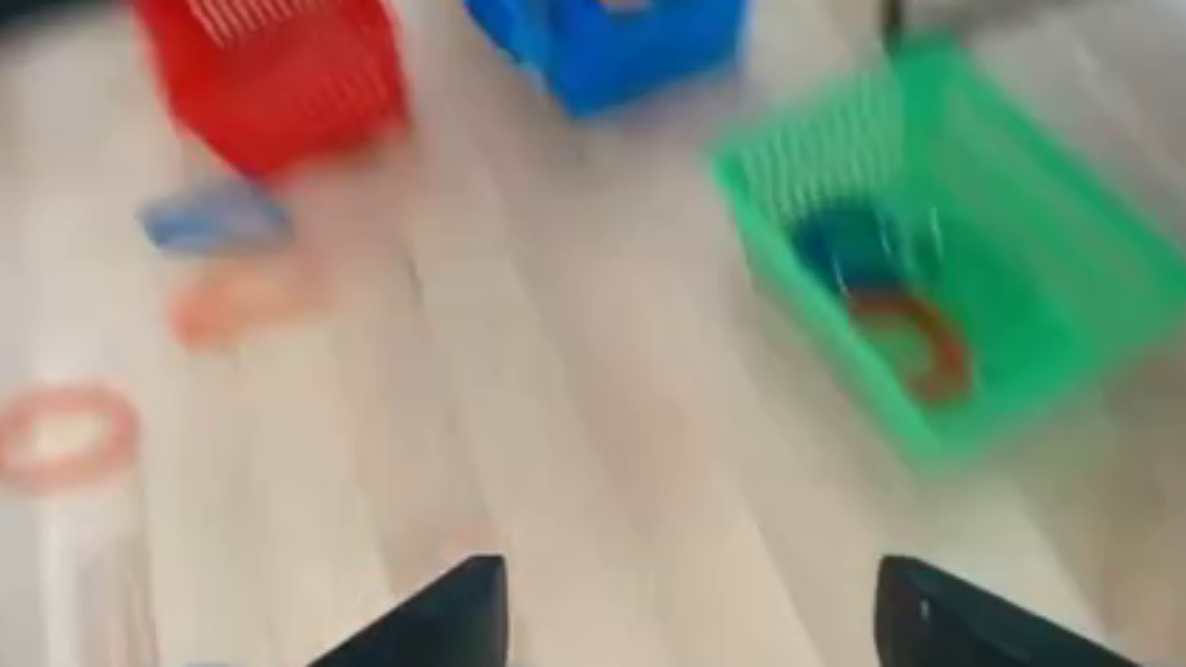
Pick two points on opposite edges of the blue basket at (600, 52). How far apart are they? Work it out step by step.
True size ≈ 13.2 cm
Edge pixels: (480, 25), (741, 25)
Size in the image = 741 - 480 = 261 px
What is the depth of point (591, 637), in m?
0.338
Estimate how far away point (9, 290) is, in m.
0.459
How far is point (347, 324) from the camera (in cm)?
41.9
